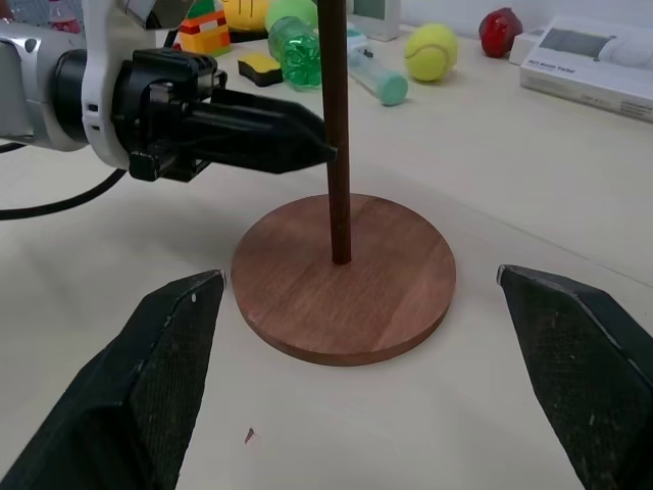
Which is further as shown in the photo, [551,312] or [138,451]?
[551,312]

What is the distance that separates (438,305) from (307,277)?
3.15 inches

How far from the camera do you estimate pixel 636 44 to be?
0.464 m

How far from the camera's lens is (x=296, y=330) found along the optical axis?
0.732ft

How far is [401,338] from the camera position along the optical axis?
0.218 metres

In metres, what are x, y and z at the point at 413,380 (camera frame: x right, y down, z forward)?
(0.049, 0.073, 0.217)

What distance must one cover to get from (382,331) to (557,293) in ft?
0.486

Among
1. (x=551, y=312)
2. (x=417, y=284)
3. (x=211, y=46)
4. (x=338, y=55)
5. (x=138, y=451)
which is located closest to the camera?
(x=138, y=451)

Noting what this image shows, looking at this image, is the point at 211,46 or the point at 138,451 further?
the point at 211,46

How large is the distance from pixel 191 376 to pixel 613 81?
0.567 m

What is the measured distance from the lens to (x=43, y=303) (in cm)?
25.4

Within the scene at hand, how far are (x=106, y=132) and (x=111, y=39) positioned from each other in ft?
0.139

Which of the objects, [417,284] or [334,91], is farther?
[417,284]

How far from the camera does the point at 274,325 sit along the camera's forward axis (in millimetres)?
226

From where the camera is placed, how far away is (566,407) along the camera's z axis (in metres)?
0.075

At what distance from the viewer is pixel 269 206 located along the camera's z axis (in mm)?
331

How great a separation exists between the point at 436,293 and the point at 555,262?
0.103m

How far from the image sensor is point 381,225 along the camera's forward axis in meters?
0.288

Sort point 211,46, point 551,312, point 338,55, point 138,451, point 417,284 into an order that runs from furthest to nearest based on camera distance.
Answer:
point 211,46, point 417,284, point 338,55, point 551,312, point 138,451

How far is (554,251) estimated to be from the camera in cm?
28.8

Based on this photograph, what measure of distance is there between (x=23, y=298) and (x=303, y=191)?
214mm

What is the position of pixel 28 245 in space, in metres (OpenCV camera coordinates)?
(-0.217, 0.000, 0.292)

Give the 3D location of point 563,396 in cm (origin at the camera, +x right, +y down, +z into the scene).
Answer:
(4.6, 2.9, 7.6)
